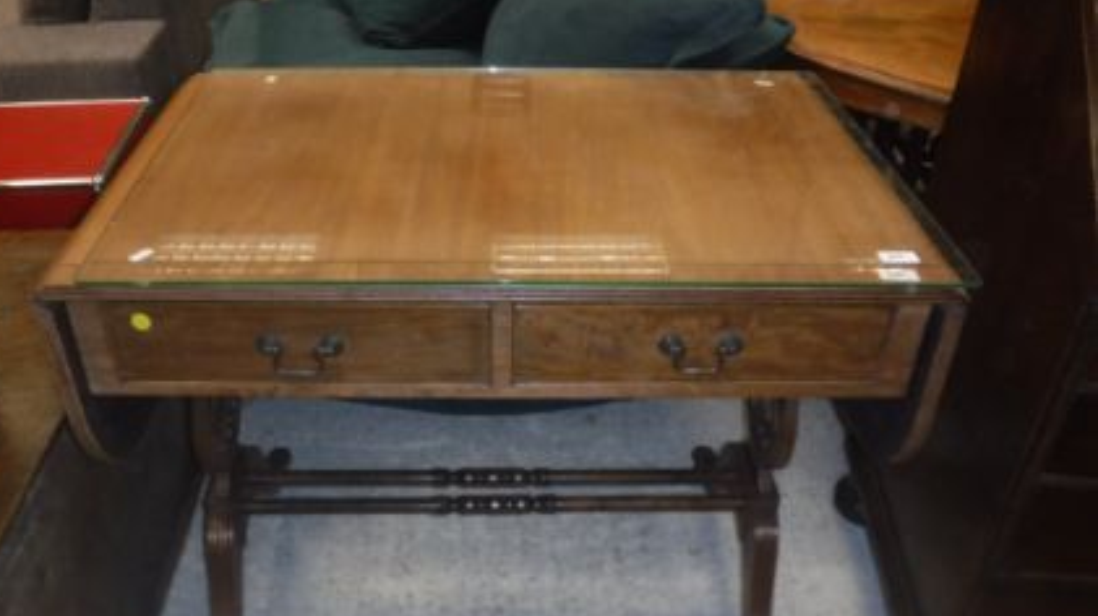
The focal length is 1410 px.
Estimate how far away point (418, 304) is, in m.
1.561
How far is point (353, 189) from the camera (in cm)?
169.5
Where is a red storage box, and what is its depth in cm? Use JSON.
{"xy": [16, 160], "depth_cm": 213.5}
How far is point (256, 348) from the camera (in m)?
1.607
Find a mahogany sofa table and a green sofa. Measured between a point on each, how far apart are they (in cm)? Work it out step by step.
Mahogany sofa table: pixel (499, 288), depth ~ 153.8 cm
Green sofa: pixel (502, 3), depth ~ 251.4 cm
Difference in the image plane ~ 57.5 cm
Depth difference = 251.4 - 153.8 = 97.6 cm
Straight-line distance = sqrt(difference in the image plane**2 + depth difference**2) = sqrt(57.5**2 + 97.6**2) = 113.3 cm
